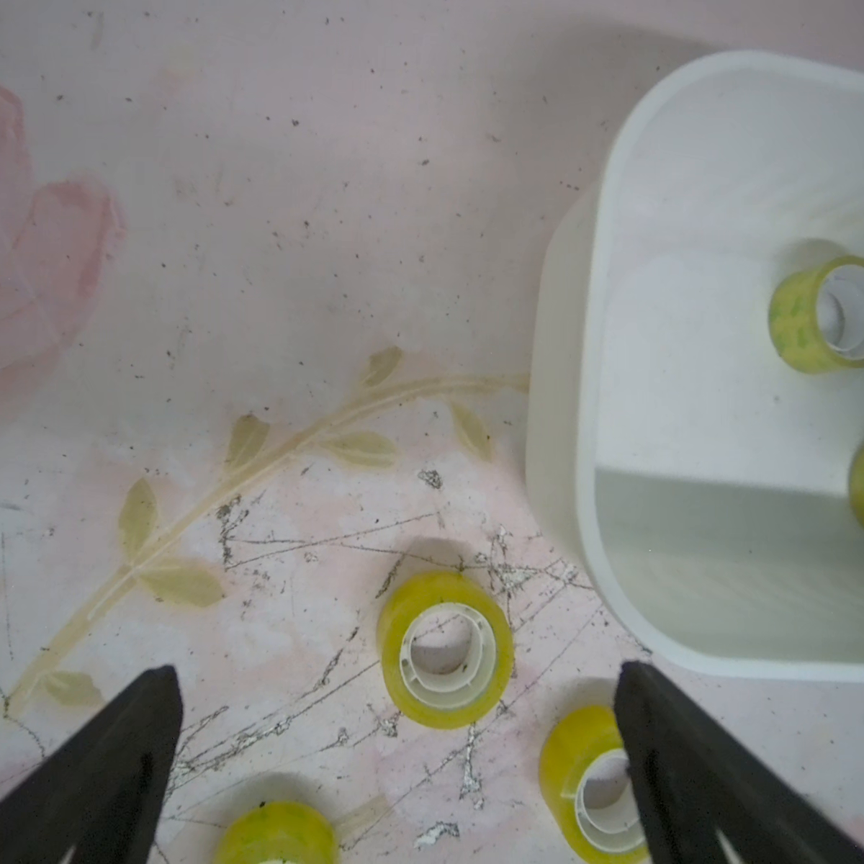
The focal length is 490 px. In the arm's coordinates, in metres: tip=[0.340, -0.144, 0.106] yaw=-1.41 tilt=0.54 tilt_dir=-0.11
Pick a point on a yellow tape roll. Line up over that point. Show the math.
Yellow tape roll: at (447, 700)
Going straight down, the gripper lands at: (362, 576)
Error right in the image ≈ 0.030 m
Error up in the image ≈ -0.040 m
Image right, in the arm's axes = (cos(yaw), sin(yaw)) = (cos(-1.41), sin(-1.41)) = (0.160, -0.987)
Image up, in the arm's axes = (-sin(yaw), cos(yaw)) = (0.987, 0.160)
Move = error right × image right + error up × image up = 0.030 × (0.160, -0.987) + (-0.040) × (0.987, 0.160) = (-0.035, -0.036) m
Goal = tip + move = (0.340, -0.144) + (-0.035, -0.036) = (0.305, -0.180) m
Distance to move = √((-0.035)² + (-0.036)²) = 0.050 m
Lined up before moving (within 0.02 m)? 0.050 ≥ 0.02, so no
